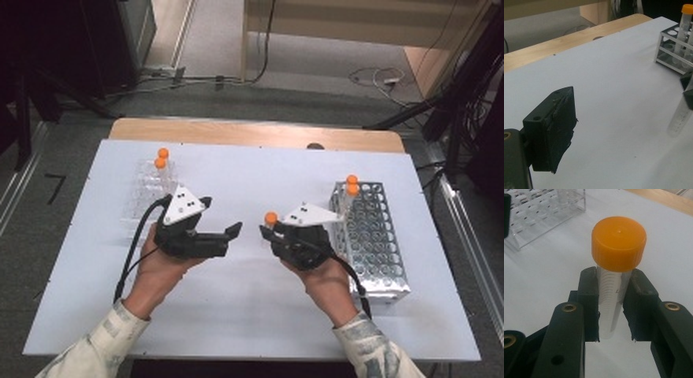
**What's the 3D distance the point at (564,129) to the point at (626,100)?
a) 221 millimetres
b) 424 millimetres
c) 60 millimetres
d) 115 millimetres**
a

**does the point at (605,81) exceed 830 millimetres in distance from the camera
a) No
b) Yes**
a

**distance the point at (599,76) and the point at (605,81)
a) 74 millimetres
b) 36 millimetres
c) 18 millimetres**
c

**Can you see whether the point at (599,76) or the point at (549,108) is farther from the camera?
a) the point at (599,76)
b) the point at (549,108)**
a

